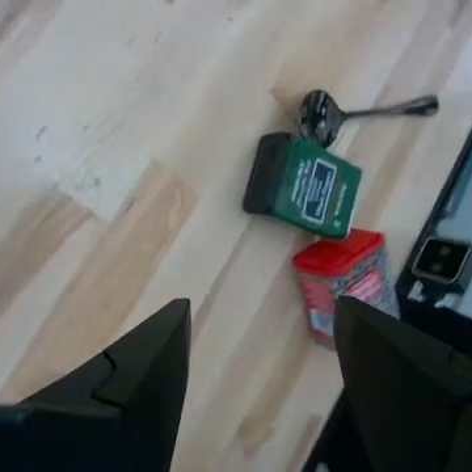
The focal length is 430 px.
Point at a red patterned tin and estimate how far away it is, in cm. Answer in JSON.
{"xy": [348, 274], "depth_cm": 31.1}
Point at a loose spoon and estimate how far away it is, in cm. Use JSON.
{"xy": [354, 112], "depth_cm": 35.2}
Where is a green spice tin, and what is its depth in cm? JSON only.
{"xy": [308, 182], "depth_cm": 29.9}
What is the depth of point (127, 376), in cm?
6.6
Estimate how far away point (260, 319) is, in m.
0.33
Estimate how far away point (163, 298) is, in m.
0.28
